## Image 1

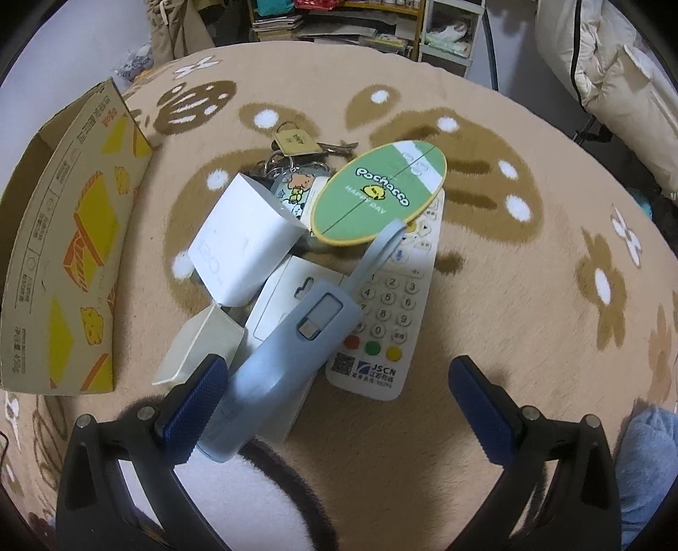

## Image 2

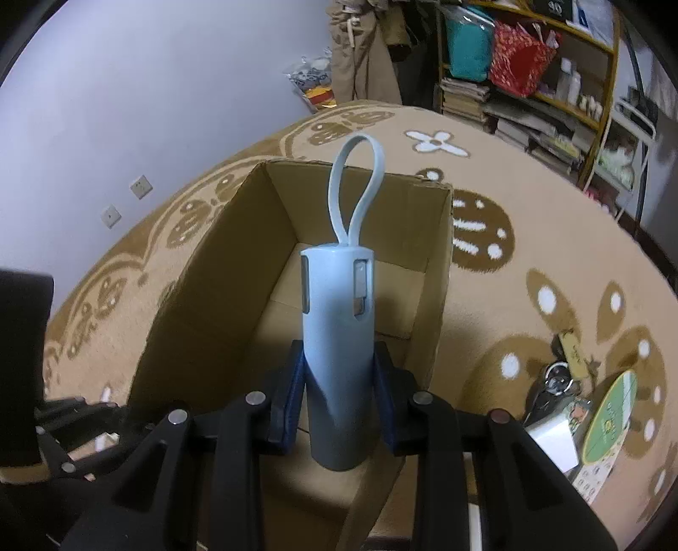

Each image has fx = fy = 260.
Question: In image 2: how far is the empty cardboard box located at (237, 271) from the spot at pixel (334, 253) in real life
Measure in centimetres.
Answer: 12.0 cm

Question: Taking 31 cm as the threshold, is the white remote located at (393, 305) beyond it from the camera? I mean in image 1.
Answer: no

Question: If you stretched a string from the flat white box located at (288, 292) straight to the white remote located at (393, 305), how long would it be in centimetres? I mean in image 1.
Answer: 6.0 cm

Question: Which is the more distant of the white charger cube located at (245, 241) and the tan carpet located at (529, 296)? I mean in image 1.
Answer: the tan carpet

